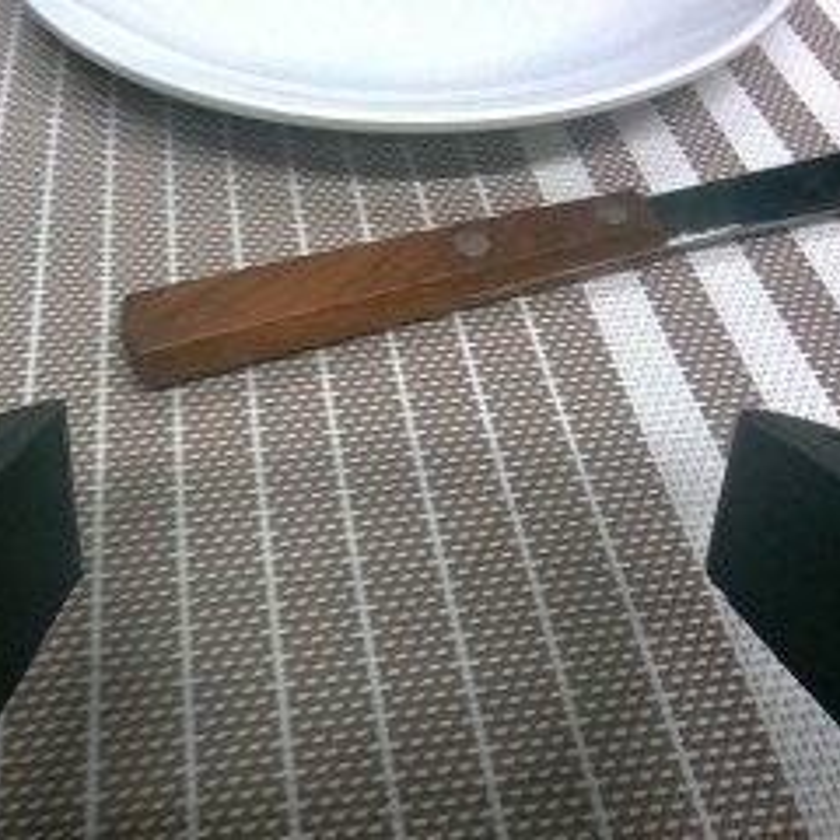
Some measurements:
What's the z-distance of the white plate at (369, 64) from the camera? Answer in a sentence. Its depth is about 17.6 cm.
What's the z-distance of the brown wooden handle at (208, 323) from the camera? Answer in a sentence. Its depth is about 12.8 cm.
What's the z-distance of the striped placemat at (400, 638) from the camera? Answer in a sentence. Its depth is about 10.8 cm.
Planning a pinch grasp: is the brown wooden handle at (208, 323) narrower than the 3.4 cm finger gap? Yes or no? yes
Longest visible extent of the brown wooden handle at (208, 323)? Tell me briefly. close to 10.0 cm
